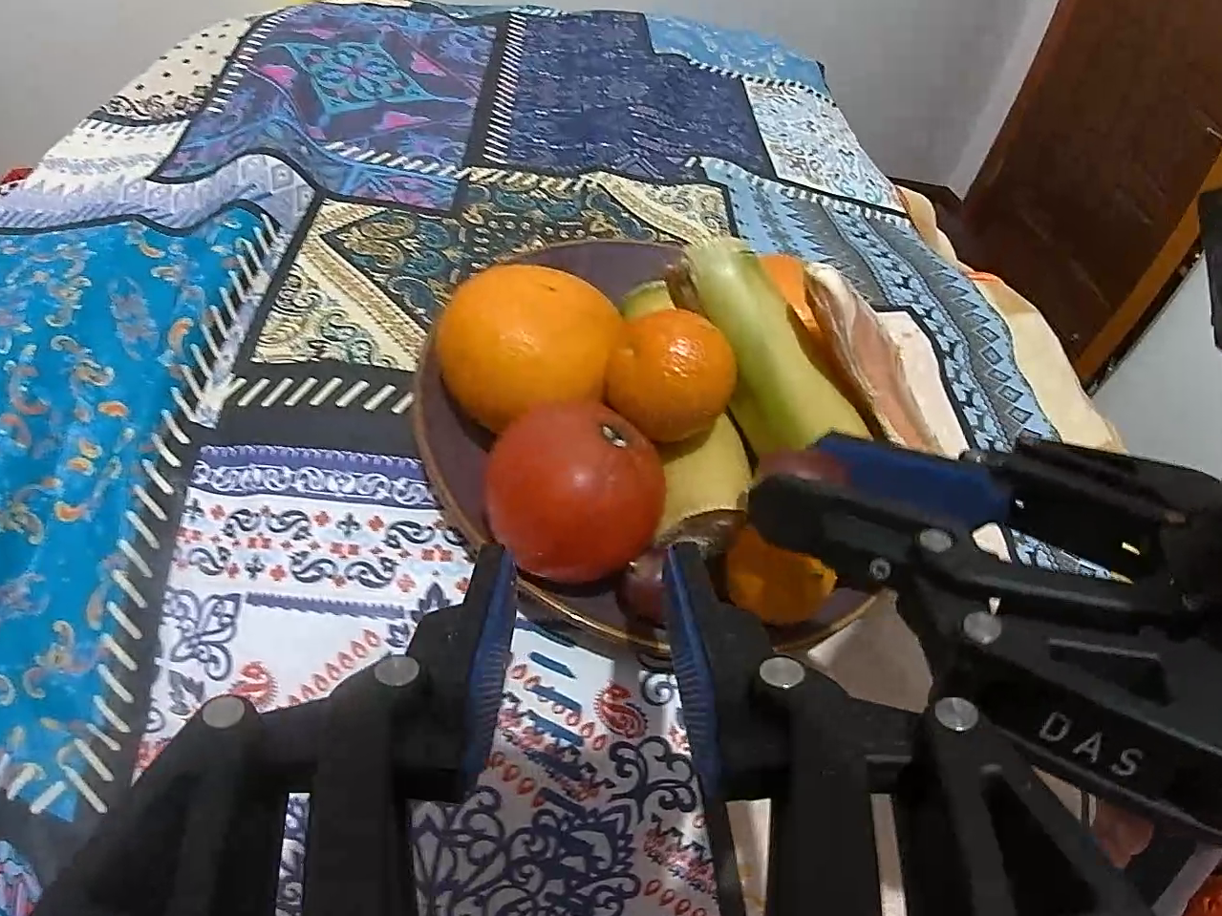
1. Not the length, the width: how wide is the red tomato near <572, 479> (millimetres)? Tell me briefly.
Around 45 millimeters across.
2. Tell me the distance from the viewpoint to the red tomato near <572, 479>. Use millimetres. Answer in a sentence.
It's 138 millimeters away.
3. Measure the patterned cloth near <126, 479> to the red tomato near <572, 479>, straight line. Use millimetres. Answer in a sentence.
My estimate is 148 millimeters.
